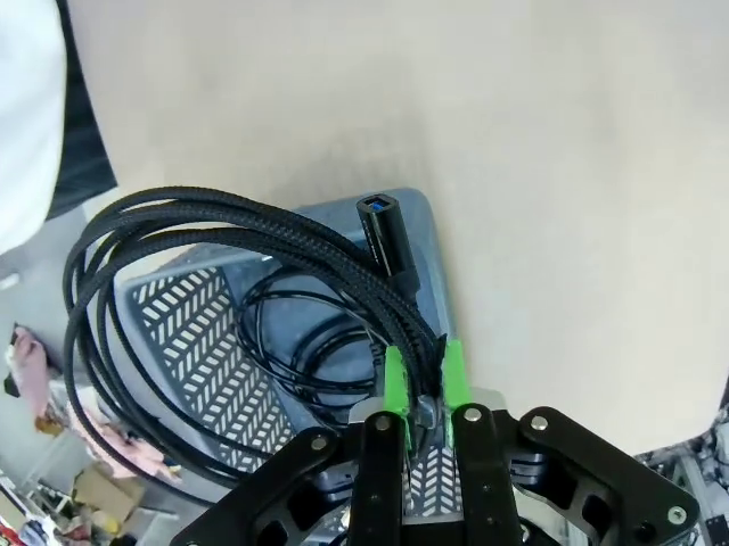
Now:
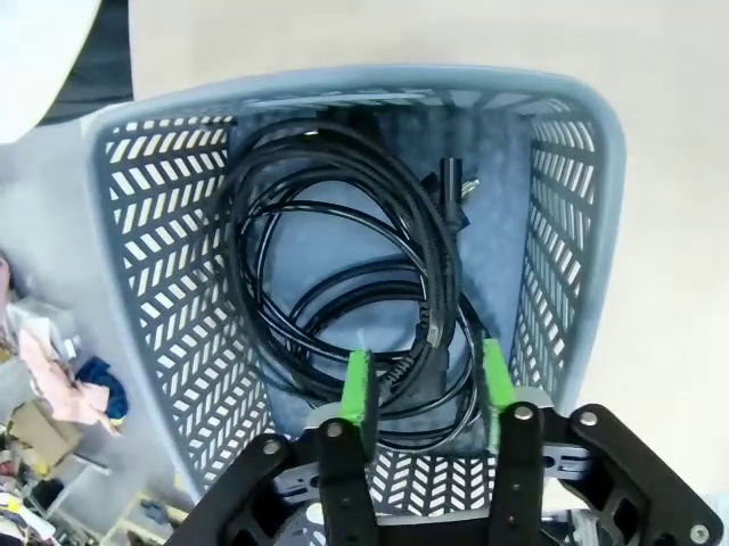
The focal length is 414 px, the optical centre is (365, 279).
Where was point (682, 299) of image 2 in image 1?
[594, 292]
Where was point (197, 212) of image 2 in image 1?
[206, 310]
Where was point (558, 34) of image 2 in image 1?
[431, 118]
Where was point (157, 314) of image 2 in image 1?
[196, 388]
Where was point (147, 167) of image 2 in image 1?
[163, 296]
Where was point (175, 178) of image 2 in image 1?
[184, 294]
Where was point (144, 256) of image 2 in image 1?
[177, 354]
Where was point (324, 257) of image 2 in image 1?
[303, 319]
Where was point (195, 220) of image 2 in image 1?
[206, 317]
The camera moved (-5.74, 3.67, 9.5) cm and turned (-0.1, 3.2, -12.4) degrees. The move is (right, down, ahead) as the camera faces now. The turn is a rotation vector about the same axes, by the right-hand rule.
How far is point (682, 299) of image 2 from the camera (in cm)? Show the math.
In image 1: (594, 292)
Lens distortion: too large to triangulate
Depth ≈ 24.0 cm
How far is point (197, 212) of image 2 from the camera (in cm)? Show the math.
In image 1: (206, 310)
Lens distortion: too large to triangulate
Depth ≈ 24.6 cm
